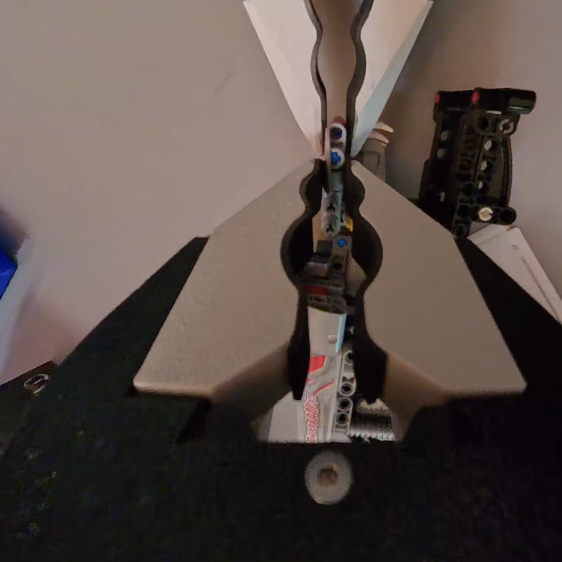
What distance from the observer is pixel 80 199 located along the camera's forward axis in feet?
0.944

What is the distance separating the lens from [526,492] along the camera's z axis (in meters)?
0.051

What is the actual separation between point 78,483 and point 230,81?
215 millimetres

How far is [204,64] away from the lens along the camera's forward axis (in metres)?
0.225

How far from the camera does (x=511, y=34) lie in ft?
0.521

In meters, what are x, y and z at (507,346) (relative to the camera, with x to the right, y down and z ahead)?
(0.041, 0.011, 0.070)

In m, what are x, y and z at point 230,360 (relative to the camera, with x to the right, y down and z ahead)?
(-0.008, 0.012, 0.074)

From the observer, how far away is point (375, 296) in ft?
0.266

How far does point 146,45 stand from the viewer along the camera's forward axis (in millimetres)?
236

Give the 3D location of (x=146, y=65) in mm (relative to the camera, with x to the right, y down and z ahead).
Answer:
(-85, -138, 240)

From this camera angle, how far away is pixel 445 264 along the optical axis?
8.6cm

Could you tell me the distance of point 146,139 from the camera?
255 millimetres

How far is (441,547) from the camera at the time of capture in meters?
0.049
